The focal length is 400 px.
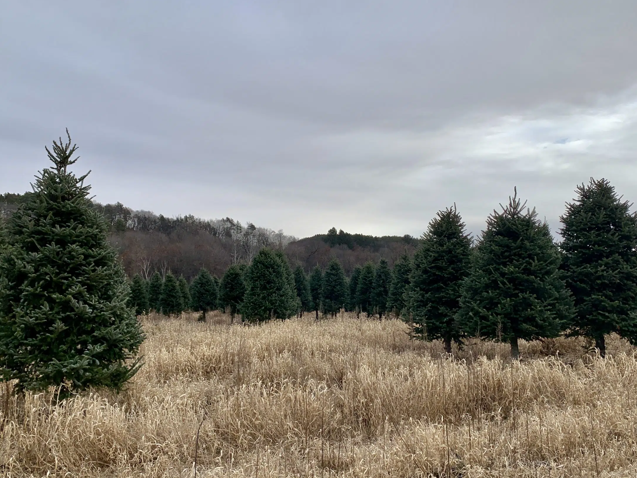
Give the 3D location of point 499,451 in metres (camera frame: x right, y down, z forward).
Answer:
(1.85, 2.18, 3.97)

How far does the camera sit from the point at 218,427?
486cm

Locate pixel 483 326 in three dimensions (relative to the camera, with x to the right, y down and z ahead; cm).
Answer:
(329, 175, 780)

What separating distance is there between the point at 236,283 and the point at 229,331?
13280 millimetres

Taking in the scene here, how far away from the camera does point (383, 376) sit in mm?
6355

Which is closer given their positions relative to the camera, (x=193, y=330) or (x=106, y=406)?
(x=106, y=406)

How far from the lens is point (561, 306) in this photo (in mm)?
7752

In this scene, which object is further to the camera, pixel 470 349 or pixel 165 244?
pixel 165 244

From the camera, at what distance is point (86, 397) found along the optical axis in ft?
16.2

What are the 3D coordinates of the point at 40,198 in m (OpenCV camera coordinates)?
(-3.76, -0.54, 5.50)

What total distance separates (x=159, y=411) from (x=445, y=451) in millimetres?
3370

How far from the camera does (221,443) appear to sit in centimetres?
457

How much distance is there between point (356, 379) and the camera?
640 cm

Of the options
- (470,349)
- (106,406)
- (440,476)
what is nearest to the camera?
(440,476)

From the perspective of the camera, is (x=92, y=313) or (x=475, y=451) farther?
(x=92, y=313)

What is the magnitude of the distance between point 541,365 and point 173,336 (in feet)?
31.9

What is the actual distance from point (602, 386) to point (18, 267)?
830 cm

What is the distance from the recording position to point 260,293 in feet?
53.9

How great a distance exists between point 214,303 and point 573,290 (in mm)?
22693

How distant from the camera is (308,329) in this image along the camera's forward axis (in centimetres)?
1189

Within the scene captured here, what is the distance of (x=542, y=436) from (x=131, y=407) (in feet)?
16.1

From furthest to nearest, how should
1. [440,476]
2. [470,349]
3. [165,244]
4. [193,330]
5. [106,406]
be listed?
1. [165,244]
2. [193,330]
3. [470,349]
4. [106,406]
5. [440,476]

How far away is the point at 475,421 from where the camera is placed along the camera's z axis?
5.04m
